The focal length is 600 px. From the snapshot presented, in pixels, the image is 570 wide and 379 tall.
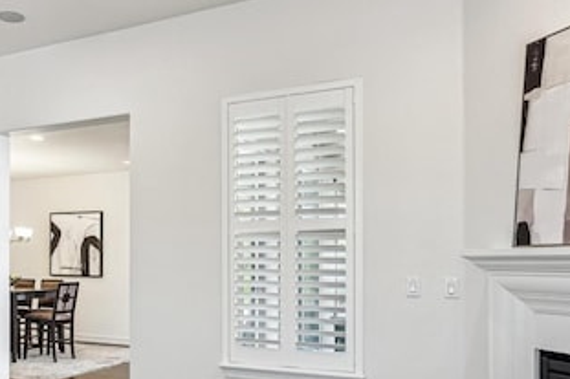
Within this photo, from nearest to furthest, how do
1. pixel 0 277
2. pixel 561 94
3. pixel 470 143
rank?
1. pixel 561 94
2. pixel 470 143
3. pixel 0 277

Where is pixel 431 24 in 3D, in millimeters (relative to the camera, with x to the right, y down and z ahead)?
(804, -926, 3815)

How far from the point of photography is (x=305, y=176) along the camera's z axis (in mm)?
3911

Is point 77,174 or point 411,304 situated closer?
point 411,304

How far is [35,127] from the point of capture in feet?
15.3

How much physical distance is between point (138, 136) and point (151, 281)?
106 centimetres

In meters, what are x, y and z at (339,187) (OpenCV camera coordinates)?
(0.31, 0.00, 3.83)

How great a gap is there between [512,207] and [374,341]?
3.49 ft

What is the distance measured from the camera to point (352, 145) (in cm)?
384

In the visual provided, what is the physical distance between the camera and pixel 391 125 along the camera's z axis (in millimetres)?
3810

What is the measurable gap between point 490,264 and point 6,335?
373 cm

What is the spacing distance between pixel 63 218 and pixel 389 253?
23.4 feet

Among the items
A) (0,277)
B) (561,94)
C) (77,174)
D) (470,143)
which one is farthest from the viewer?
(77,174)

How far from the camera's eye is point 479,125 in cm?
359

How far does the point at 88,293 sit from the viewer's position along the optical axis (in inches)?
362

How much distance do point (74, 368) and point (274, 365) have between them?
3.91 metres

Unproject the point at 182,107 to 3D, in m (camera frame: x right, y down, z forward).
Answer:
(-0.73, -0.57, 4.25)

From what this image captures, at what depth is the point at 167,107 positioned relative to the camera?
4.29 metres

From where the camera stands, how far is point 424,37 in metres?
3.82

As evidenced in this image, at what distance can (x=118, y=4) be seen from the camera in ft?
13.3

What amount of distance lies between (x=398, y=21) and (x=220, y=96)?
1.17 metres

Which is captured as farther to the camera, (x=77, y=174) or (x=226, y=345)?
(x=77, y=174)

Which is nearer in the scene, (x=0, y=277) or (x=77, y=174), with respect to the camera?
(x=0, y=277)
